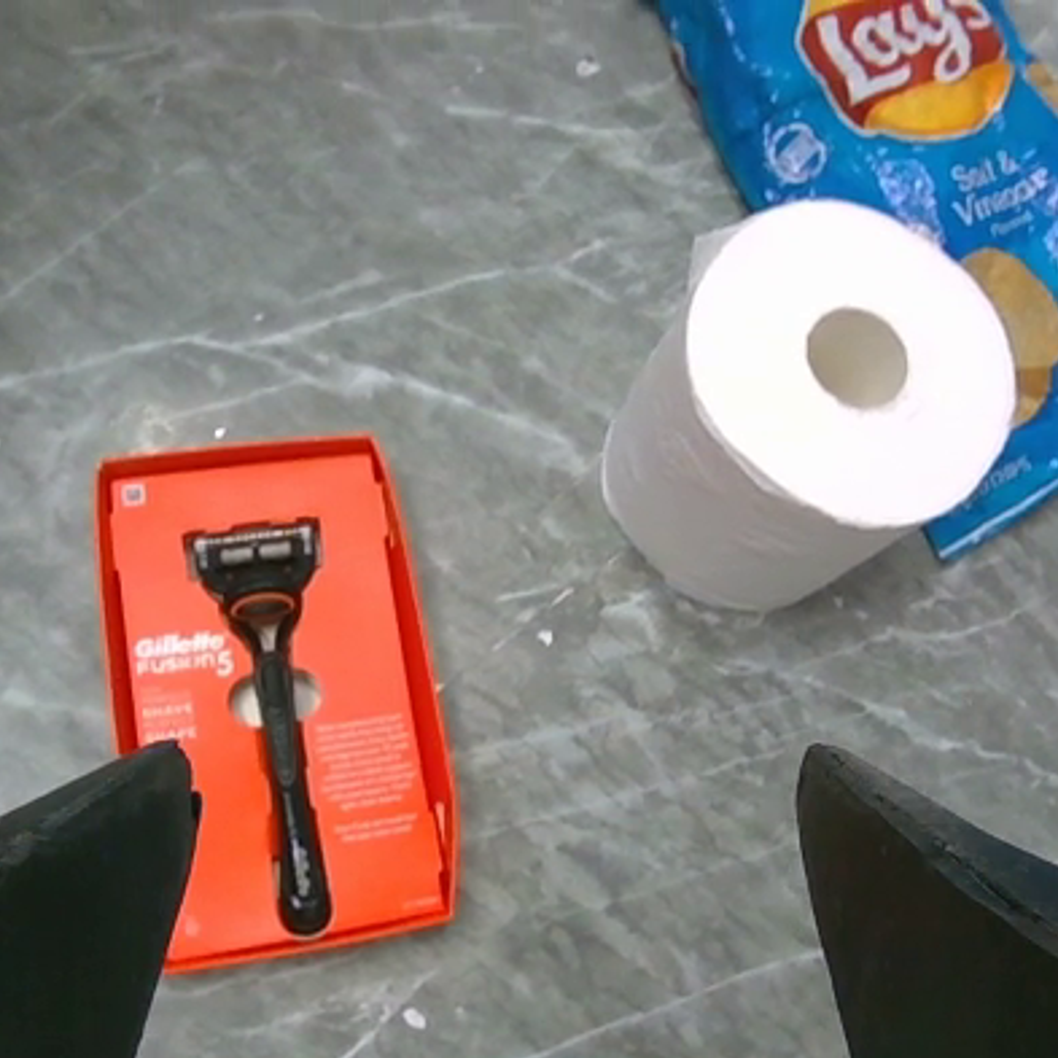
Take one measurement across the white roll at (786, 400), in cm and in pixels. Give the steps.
True size ≈ 14.8 cm
Endpoints: (608, 508), (977, 286)
Apparent size = √((977 − 608)² + (508 − 286)²) = 431 px
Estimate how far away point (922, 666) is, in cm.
42.4
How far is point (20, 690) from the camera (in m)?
0.36
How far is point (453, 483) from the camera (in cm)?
40.4
